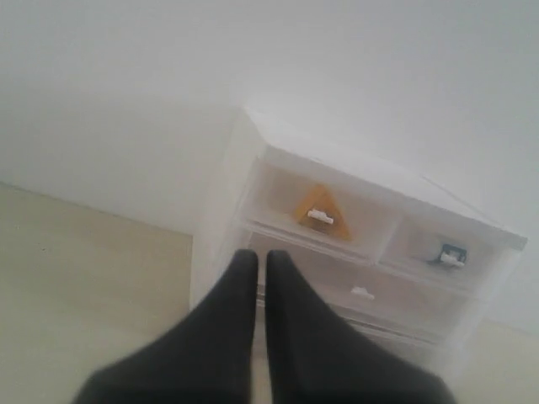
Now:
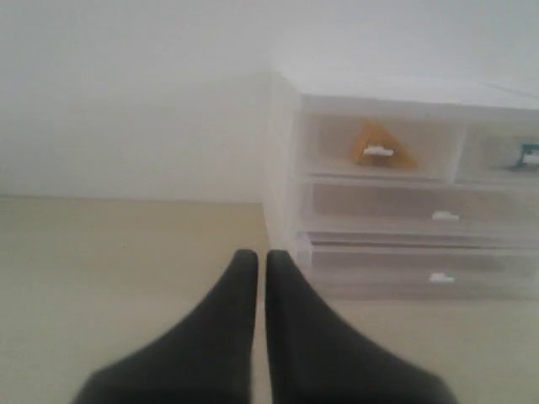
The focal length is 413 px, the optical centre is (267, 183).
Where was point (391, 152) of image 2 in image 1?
[331, 221]
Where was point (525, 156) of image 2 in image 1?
[443, 255]
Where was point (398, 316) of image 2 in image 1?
hidden
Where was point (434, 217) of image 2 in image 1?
[353, 291]
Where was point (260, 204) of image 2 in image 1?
[190, 235]
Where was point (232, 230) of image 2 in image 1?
[155, 255]
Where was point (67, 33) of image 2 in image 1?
[45, 14]
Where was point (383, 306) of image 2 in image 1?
hidden
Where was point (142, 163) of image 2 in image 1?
[80, 163]
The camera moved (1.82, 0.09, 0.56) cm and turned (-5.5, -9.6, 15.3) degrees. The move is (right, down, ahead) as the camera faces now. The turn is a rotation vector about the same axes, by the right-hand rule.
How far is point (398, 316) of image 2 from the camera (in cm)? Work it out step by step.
Match in image 1: hidden, so can't triangulate
Depth ≈ 46.2 cm
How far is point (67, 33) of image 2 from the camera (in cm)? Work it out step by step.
Match in image 1: (45, 14)
Lens distortion: small
Corrected for the turn = (45, 14) rotated by (5.5, 9.6, -15.3) degrees = (82, 36)
Parallax in x = 82 − 67 = 15 px
Pixels from centre = 82 − 267 = -185 px
Depth = (focal length × move right − pixels from centre × move ahead) ÷ parallax = (413 × 1.82 − (-185) × 0.56) ÷ 15 = (751.66 − (-103.6)) ÷ 15 = 855.26 ÷ 15 = 57.0 cm
